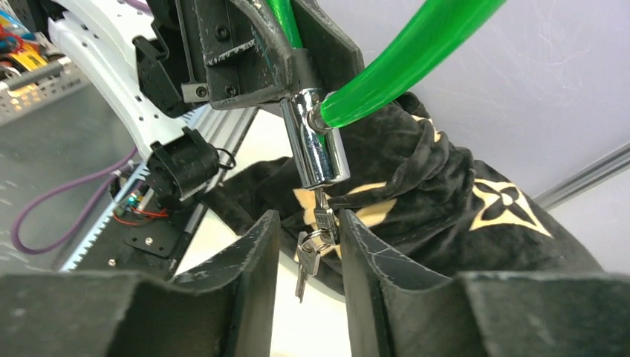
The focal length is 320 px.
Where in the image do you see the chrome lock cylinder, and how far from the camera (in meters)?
(318, 144), 0.128 meters

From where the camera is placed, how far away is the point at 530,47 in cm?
53.3

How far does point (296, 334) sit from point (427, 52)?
487mm

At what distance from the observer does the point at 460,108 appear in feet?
2.125

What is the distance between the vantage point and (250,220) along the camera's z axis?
54.1 centimetres

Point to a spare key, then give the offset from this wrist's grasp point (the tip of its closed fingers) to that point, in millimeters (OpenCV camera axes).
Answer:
[304, 260], offset (-2, 19, -6)

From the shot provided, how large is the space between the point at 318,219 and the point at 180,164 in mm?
327

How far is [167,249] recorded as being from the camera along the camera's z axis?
1.561ft

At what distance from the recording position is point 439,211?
1.436ft

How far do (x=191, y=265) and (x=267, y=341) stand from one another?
412 millimetres

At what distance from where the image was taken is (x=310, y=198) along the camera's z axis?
47.1cm

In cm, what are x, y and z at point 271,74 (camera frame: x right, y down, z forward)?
(-1.7, -4.2, 12.7)

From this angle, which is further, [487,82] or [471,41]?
[487,82]

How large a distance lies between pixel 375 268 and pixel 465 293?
4.5cm

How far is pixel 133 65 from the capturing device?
311mm

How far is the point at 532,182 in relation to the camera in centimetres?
75.4

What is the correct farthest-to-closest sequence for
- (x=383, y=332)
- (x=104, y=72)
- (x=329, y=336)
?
(x=329, y=336), (x=104, y=72), (x=383, y=332)

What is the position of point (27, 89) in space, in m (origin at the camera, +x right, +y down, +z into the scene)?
(-0.445, -0.140, 0.496)

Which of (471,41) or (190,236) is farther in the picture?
(471,41)
